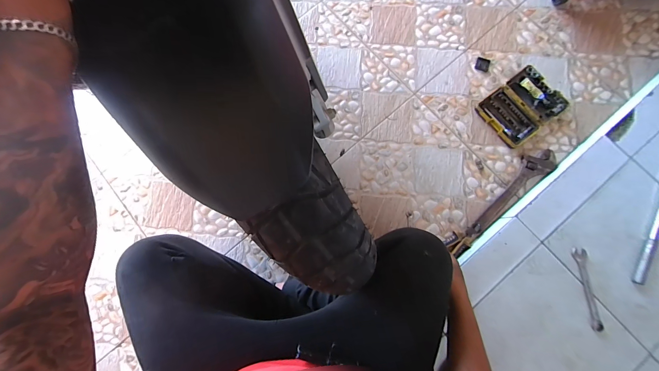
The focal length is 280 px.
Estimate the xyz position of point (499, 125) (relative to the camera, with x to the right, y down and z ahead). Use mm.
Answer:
(454, -160, 741)

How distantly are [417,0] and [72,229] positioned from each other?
975 mm

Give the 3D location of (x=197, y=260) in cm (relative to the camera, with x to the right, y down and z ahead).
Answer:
(-23.9, 13.5, 50.2)

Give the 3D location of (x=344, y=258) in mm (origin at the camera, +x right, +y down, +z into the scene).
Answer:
(16, 77, 291)

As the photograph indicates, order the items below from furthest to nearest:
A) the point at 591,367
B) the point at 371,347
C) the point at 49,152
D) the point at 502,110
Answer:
the point at 502,110 → the point at 591,367 → the point at 371,347 → the point at 49,152

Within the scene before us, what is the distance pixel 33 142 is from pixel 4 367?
149 mm

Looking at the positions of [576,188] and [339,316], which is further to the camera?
[576,188]

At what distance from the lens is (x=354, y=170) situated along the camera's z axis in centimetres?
74.8

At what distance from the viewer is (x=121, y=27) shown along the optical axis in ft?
0.673

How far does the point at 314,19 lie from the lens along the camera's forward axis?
0.826 metres

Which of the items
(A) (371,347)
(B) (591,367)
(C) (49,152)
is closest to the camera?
(C) (49,152)

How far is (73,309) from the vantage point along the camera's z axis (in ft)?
0.762

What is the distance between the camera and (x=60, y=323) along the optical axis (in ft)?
0.711

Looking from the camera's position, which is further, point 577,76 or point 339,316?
point 577,76

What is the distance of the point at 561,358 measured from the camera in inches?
22.81

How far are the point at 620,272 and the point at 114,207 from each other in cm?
124.7

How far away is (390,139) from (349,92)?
180 mm

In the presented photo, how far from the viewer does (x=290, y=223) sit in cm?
24.5

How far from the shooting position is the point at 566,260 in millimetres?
619

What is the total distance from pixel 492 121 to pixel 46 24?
33.35 inches

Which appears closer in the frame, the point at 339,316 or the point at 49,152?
the point at 49,152

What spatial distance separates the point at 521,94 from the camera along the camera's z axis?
2.448 feet

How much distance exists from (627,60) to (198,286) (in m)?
1.266
